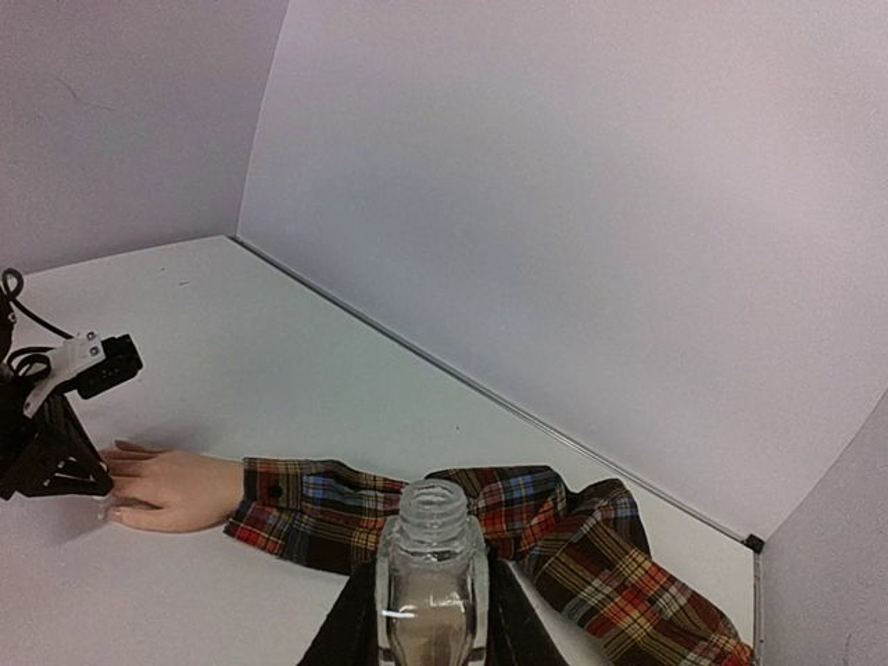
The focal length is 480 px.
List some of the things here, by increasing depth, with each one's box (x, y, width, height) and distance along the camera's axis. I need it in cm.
mannequin hand: [101, 441, 142, 92]; 35.0 cm
plaid shirt sleeve: [225, 458, 527, 208]; 38.3 cm

